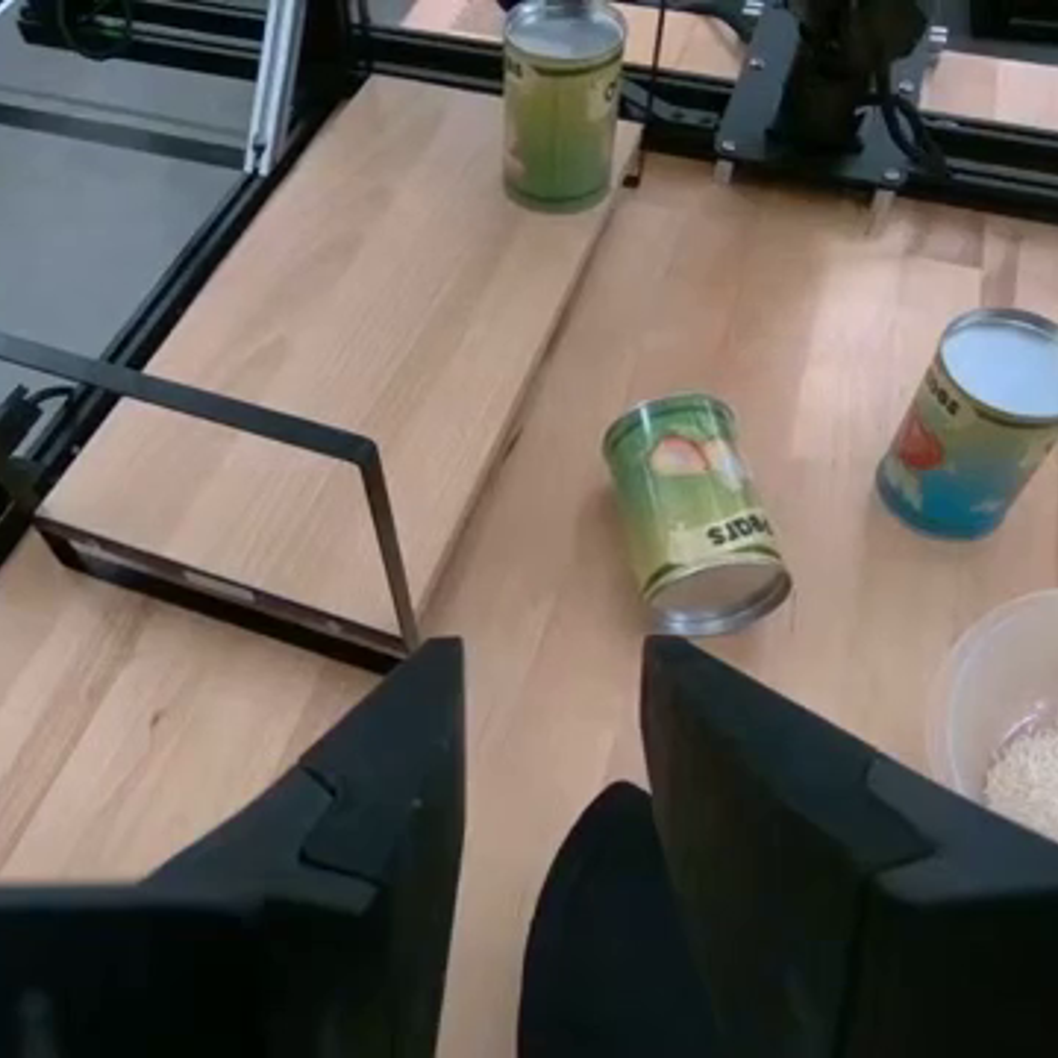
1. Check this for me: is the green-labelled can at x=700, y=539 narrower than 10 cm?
yep
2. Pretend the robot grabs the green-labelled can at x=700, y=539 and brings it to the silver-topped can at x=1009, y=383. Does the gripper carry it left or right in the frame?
right
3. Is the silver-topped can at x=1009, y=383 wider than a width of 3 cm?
yep
